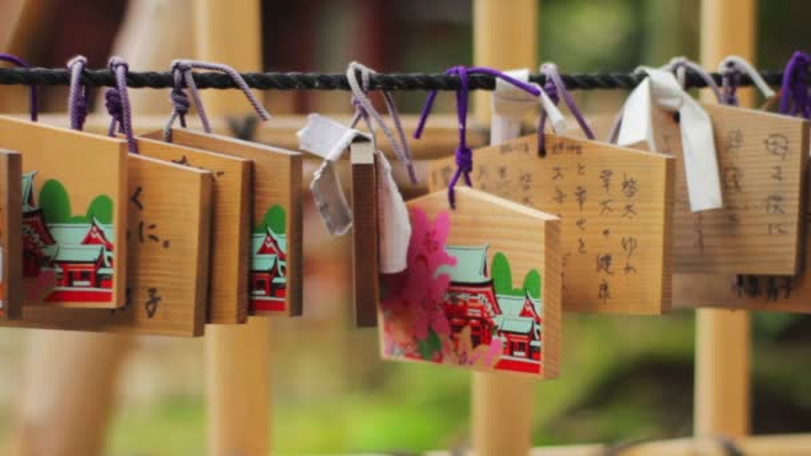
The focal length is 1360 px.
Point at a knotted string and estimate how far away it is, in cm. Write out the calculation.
Pixel: (462, 119)
Edges: (448, 202), (483, 67)
Apparent span = sqrt((483 - 448)^2 + (202 - 67)^2) = 139 px
True span ≈ 6.7 cm
Distance from the camera = focal length * true span / apparent span = 1360 * 6.7 / 139 = 65.6 cm
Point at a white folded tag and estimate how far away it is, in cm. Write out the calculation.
Pixel: (690, 134)
Edges: (642, 82), (722, 206)
Apparent span = sqrt((722 - 642)^2 + (206 - 82)^2) = 148 px
True span ≈ 7.1 cm
Distance from the camera = focal length * true span / apparent span = 1360 * 7.1 / 148 = 65.2 cm
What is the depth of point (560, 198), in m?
0.654
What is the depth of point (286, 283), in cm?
61.0
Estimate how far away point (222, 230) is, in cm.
60.6
